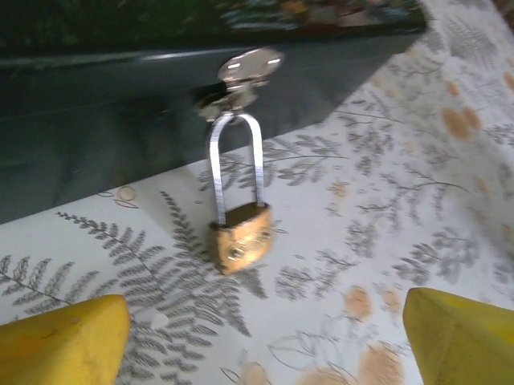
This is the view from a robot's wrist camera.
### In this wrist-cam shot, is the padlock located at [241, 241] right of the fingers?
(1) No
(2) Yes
1

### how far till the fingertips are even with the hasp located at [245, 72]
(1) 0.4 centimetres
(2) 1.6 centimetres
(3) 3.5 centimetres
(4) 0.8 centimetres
3

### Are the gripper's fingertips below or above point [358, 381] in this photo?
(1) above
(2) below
1

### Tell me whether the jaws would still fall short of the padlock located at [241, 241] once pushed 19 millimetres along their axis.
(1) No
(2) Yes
2

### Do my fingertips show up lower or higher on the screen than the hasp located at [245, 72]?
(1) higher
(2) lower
2

